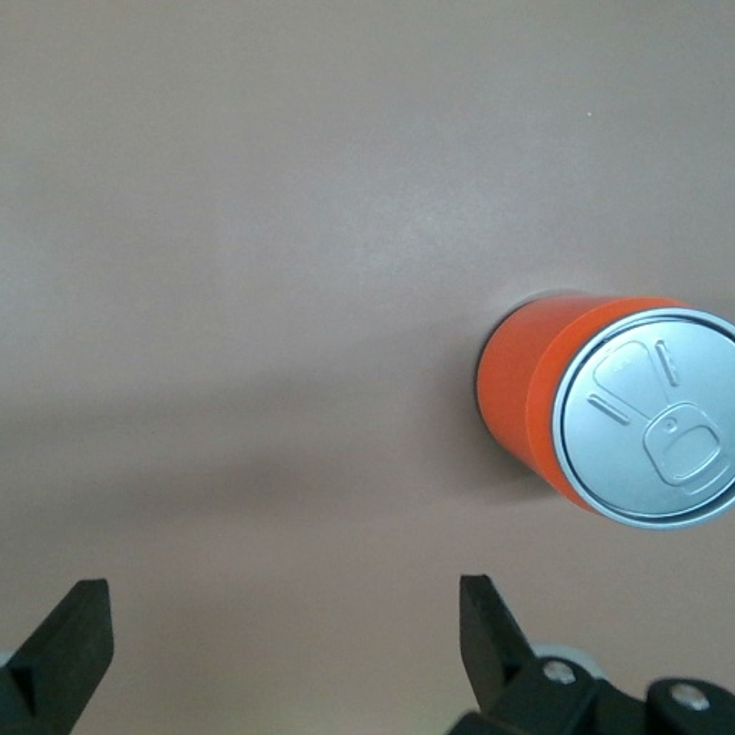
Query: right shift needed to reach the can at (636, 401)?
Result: yes
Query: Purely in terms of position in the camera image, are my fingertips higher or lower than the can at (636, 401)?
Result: lower
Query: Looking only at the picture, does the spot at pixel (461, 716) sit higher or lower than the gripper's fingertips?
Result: lower
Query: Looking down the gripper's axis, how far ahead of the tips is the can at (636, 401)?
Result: 26.5 centimeters
